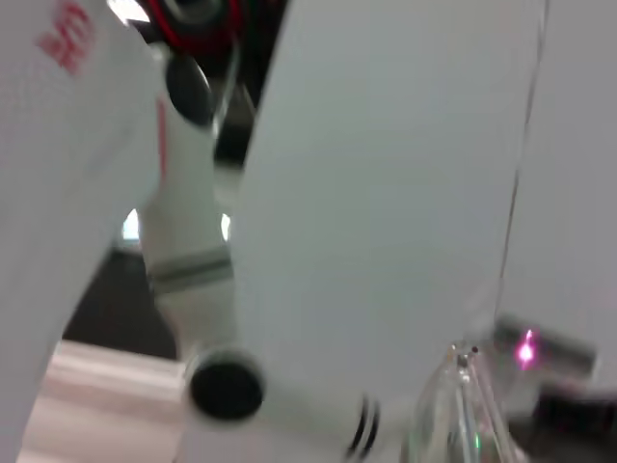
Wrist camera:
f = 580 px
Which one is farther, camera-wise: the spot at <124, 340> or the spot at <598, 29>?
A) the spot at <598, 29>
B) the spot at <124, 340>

B

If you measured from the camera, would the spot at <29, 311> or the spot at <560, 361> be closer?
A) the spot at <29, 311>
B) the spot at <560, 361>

A

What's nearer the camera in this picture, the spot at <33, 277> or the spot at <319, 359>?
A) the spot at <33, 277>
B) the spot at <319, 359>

A

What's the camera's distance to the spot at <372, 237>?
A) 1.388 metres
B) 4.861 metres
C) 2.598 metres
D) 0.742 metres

D

